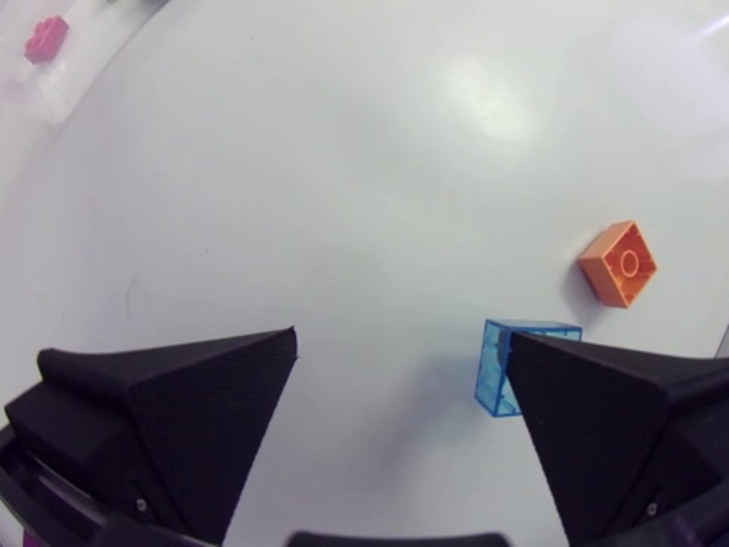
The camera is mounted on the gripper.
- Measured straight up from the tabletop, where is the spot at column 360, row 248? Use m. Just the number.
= 0.000
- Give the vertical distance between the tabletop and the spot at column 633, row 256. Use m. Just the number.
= 0.016
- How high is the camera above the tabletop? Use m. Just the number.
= 0.148
